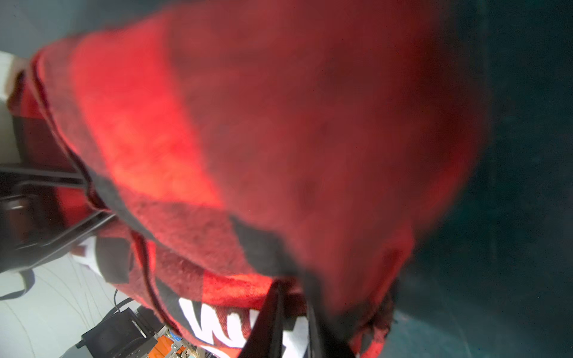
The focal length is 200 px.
The range from the camera to the surface at (484, 324) is 61 millimeters.
The distance from the camera to the surface at (419, 335) is 79 millimeters.
In this image, the surface at (78, 316) is behind the surface at (336, 318) by roughly 495 millimeters.
Taking depth into account, the surface at (336, 318) and the surface at (374, 318) are 19 millimeters apart.
The distance between the lens and the surface at (374, 318) is 85 millimeters.
